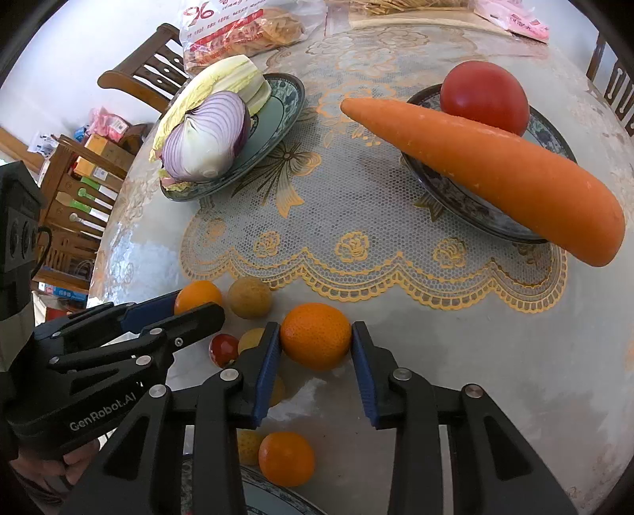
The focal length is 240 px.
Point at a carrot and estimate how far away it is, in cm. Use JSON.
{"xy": [495, 170], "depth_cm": 8.1}
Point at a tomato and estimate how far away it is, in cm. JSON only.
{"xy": [484, 97], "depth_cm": 9.2}
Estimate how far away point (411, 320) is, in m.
0.123
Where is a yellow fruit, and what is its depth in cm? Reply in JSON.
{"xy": [250, 447], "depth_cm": 11.1}
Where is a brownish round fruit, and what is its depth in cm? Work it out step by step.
Position in the image: (250, 297)
Edge pixels: (231, 284), (268, 313)
Size in pixels = √((268 - 231)² + (313 - 284)²) = 47 px
Physical size ≈ 2.8 cm
Depth = focal length · physical size / size in pixels = 240 · 2.8 / 47 = 14.3 cm
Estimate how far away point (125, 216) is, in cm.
26.4
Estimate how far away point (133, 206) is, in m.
0.261
